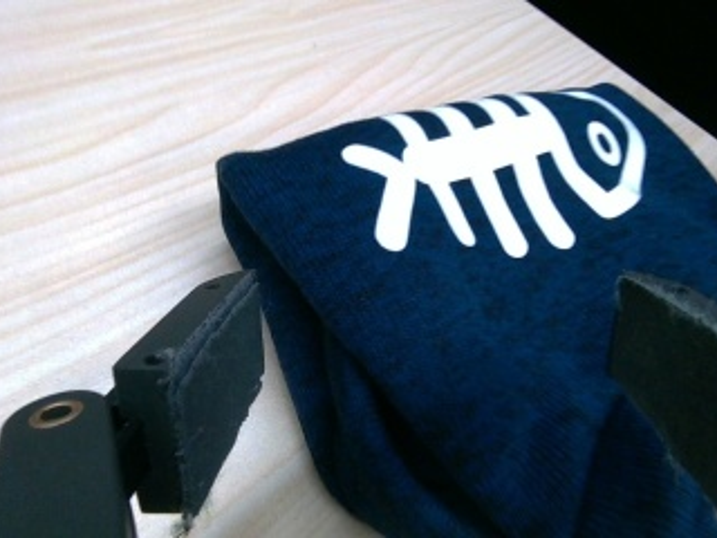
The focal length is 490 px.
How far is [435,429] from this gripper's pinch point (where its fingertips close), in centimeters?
3.1

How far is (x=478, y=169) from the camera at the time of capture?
163 mm

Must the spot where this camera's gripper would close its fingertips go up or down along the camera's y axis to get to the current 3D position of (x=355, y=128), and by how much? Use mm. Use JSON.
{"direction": "up", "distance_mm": 52}

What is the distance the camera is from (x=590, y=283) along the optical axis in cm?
15.8

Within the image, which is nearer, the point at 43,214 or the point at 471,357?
the point at 471,357

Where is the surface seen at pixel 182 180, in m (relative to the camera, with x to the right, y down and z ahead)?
(-0.067, -0.034, 0.191)

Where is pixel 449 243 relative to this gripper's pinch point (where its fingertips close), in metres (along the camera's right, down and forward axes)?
(0.009, -0.015, 0.032)

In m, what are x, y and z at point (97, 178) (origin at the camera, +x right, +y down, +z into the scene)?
(-0.094, -0.033, 0.183)

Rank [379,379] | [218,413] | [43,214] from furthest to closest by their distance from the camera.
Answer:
[43,214], [379,379], [218,413]

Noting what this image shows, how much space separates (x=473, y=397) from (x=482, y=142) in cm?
9.1

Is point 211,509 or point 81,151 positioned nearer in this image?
point 211,509

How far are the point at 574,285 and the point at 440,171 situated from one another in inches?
2.33

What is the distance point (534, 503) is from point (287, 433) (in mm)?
71

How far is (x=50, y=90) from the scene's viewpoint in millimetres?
202

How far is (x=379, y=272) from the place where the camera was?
127 millimetres

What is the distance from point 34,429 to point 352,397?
0.070m

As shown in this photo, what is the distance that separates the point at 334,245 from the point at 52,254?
97mm

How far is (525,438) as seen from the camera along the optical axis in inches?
4.63

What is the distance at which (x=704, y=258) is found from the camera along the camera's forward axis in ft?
0.527

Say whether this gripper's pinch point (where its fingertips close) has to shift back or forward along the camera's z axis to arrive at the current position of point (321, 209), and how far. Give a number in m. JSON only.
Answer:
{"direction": "forward", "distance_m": 0.021}

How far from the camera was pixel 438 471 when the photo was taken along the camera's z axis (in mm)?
119

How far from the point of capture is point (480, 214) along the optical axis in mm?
159

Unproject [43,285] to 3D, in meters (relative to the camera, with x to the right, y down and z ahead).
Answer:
(-0.096, 0.005, 0.155)

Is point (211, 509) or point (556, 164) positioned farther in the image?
point (556, 164)

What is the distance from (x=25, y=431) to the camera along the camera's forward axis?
0.207 ft

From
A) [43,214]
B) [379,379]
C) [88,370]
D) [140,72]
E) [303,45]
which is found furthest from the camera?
[303,45]

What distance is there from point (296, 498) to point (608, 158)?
16.9 centimetres
